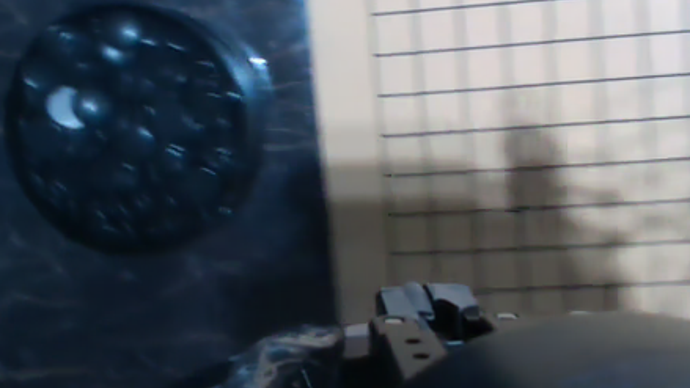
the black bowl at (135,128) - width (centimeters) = 13
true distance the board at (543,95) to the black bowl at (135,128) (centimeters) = 22
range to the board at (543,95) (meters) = 0.39
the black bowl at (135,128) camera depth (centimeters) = 37
